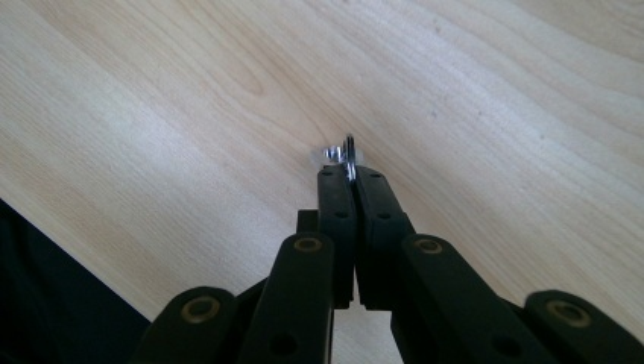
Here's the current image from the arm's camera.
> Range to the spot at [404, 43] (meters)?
0.162m
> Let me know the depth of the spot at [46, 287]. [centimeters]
21.3cm
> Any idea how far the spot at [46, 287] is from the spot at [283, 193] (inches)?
6.9in
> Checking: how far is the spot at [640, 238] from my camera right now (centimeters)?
16.4cm
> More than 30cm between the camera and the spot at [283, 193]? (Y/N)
N
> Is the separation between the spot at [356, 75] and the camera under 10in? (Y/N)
Y
